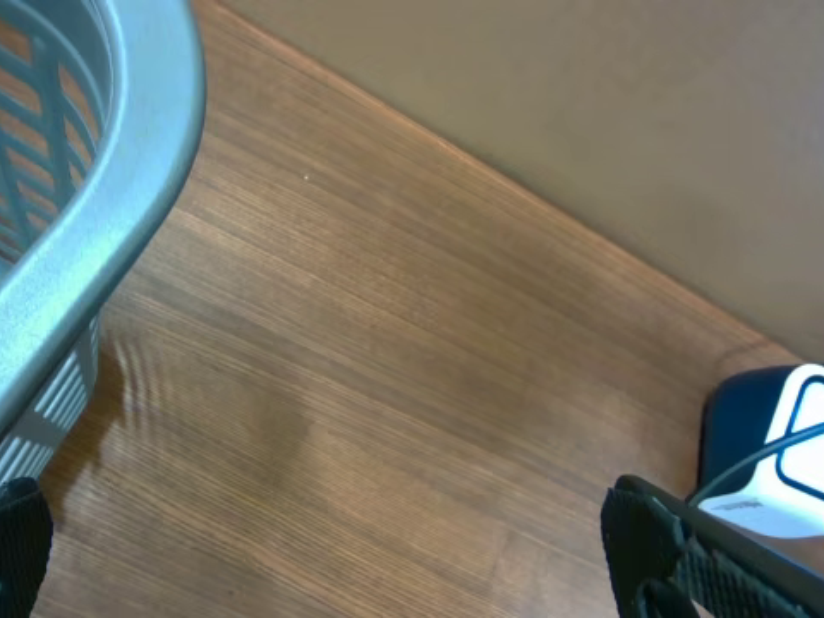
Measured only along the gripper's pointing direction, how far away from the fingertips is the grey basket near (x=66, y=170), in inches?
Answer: 5.6 in
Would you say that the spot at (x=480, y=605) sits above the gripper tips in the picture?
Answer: no
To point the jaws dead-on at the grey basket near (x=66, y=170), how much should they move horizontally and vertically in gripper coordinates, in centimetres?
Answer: 10.1 cm left and 2.7 cm up
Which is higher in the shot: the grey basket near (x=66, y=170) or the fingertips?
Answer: the grey basket near (x=66, y=170)
